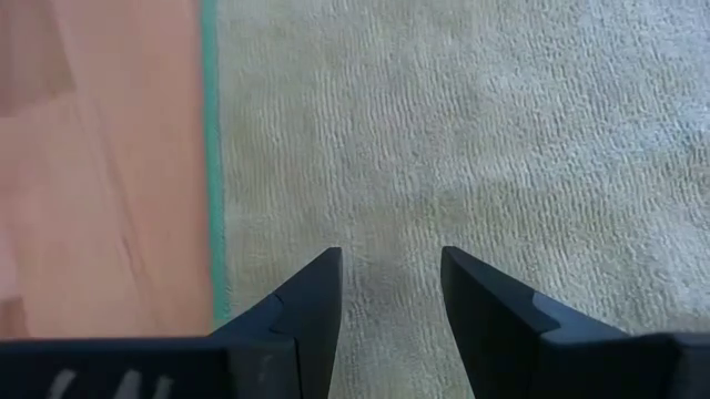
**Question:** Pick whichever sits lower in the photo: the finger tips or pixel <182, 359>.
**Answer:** pixel <182, 359>

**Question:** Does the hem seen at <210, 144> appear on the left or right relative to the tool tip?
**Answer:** left

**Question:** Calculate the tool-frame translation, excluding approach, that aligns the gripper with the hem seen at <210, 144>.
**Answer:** 6.7 centimeters left, 2.8 centimeters up

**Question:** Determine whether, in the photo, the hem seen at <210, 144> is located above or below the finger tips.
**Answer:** above

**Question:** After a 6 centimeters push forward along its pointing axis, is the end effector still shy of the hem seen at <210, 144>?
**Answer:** nope

